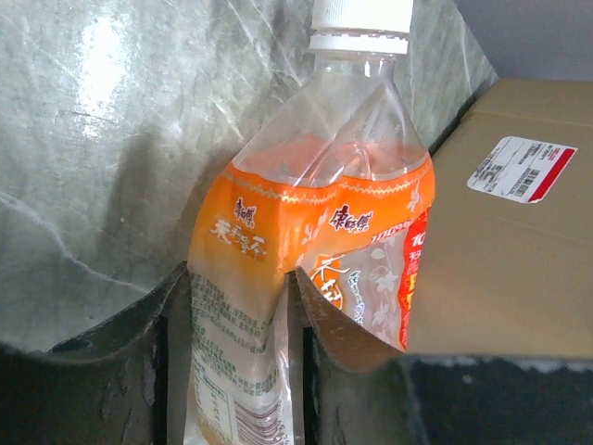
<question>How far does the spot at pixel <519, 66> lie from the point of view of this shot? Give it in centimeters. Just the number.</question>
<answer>32.6</answer>
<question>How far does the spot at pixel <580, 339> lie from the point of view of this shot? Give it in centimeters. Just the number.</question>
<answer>17.0</answer>
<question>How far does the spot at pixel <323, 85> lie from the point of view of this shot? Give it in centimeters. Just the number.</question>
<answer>12.1</answer>
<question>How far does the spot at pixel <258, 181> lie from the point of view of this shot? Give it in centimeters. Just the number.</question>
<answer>11.3</answer>
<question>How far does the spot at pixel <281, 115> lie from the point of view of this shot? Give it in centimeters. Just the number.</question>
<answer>12.9</answer>
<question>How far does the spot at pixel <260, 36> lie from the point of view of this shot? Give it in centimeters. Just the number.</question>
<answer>14.4</answer>
